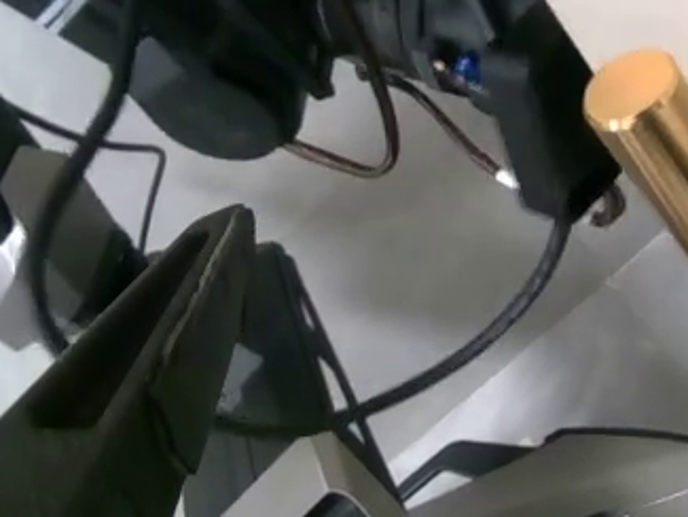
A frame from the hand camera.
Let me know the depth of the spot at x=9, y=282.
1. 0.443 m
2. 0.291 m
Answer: 1
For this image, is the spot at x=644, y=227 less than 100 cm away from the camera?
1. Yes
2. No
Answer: 1
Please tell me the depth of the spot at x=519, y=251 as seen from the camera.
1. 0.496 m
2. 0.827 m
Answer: 2
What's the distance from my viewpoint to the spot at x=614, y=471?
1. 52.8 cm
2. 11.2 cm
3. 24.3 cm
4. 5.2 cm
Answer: 1
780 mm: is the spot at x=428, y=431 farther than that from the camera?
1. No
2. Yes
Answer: 2
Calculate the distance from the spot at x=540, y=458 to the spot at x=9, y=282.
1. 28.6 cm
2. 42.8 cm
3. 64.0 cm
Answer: 2
